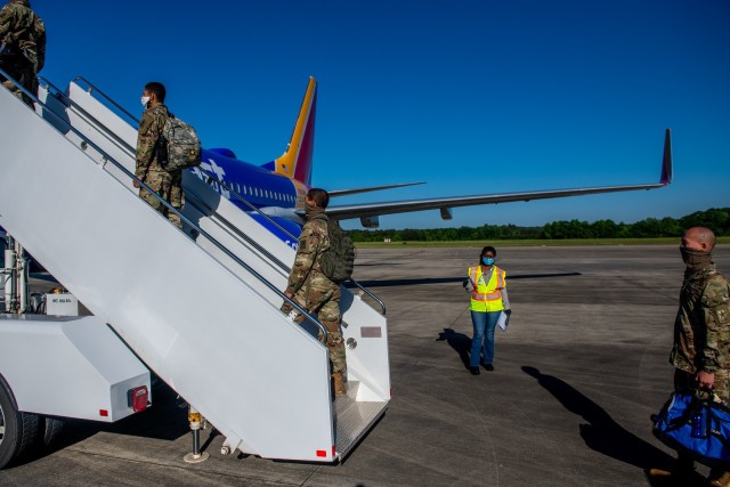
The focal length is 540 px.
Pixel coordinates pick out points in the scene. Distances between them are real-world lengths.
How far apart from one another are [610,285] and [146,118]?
1587cm

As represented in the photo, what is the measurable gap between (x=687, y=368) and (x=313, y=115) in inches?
841

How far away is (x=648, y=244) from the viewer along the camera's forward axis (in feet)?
171

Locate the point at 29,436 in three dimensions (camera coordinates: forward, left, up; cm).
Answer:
(400, 249, -143)

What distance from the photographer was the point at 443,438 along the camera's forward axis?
4.68m

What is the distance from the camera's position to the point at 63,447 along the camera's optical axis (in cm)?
451

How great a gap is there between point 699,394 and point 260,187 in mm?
12784

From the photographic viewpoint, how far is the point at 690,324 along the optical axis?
3.64m

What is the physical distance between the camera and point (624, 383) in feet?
20.9

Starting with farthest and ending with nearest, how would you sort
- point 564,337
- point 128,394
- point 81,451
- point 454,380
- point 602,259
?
point 602,259 → point 564,337 → point 454,380 → point 81,451 → point 128,394

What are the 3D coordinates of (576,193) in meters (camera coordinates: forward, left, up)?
(17.53, -6.86, 1.63)

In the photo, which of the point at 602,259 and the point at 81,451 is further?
the point at 602,259

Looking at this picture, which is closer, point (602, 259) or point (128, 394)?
point (128, 394)

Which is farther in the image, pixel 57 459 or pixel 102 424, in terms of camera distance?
pixel 102 424

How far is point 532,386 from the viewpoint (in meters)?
6.33

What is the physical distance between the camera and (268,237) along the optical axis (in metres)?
5.59

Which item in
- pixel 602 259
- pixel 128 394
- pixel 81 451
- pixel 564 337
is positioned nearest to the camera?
pixel 128 394

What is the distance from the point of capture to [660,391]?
6.00 metres

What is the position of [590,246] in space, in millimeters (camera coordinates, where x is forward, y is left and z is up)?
(50531, -21047, -320)

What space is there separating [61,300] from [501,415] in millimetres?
4103

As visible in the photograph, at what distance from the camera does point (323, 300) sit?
4566mm

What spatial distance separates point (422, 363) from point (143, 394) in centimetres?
443

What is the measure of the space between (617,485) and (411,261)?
95.2 ft
